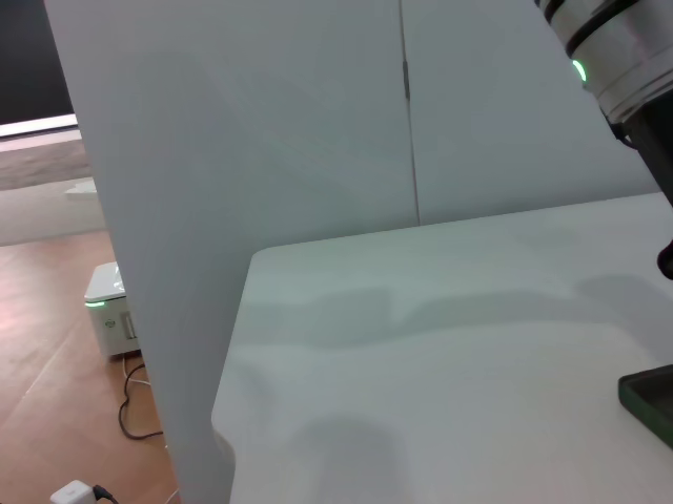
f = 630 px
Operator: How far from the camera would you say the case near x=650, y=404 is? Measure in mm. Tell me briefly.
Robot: The case near x=650, y=404 sits 403 mm from the camera.
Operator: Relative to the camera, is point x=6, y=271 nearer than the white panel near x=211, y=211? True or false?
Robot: false
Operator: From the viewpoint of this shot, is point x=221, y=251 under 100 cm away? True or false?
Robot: true
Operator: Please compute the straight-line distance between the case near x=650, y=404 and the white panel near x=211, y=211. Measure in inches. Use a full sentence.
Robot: Measured point to point, the case near x=650, y=404 and the white panel near x=211, y=211 are 21.5 in apart.
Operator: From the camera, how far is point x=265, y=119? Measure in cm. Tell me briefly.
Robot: Point x=265, y=119 is at a depth of 74.9 cm.
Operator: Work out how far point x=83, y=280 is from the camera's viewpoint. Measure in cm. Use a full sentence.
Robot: Relative to the camera, point x=83, y=280 sits at a depth of 282.2 cm.
